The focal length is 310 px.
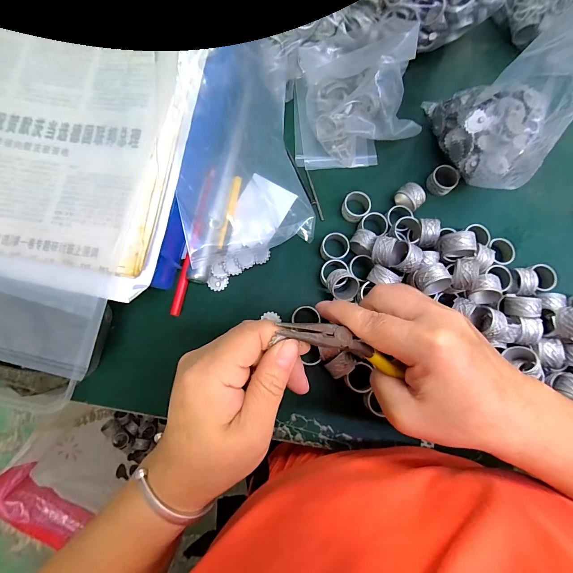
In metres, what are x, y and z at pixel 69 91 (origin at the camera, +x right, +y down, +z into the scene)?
(-0.172, -0.155, 0.246)

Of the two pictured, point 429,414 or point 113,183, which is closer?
point 429,414

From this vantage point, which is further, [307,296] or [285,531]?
[307,296]

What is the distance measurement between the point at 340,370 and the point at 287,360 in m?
0.113

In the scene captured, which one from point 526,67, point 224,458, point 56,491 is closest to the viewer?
point 224,458

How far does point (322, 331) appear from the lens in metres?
0.189

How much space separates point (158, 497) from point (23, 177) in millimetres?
246

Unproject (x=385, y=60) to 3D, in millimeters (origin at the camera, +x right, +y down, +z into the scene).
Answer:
(88, -202, 277)

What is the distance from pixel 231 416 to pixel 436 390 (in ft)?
0.360

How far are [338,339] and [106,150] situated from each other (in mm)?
223

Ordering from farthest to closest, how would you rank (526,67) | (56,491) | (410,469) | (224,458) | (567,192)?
(56,491) → (567,192) → (526,67) → (410,469) → (224,458)

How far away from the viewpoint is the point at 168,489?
0.164m

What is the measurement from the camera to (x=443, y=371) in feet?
0.535

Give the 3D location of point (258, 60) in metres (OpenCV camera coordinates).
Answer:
(-0.030, -0.238, 0.326)

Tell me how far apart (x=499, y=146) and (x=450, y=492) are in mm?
299

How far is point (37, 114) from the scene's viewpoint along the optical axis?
243mm

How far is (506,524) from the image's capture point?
0.163 m

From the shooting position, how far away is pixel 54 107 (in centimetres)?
24.4

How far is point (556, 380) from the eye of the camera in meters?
0.264

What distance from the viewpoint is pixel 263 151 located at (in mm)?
334

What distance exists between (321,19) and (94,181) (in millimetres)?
281

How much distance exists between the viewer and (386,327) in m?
0.183
